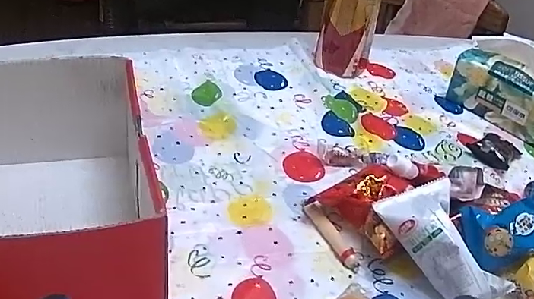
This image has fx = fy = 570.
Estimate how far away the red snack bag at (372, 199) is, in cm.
51.0
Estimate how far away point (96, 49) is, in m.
0.722
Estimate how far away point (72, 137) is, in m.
0.522
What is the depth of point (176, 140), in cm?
58.6
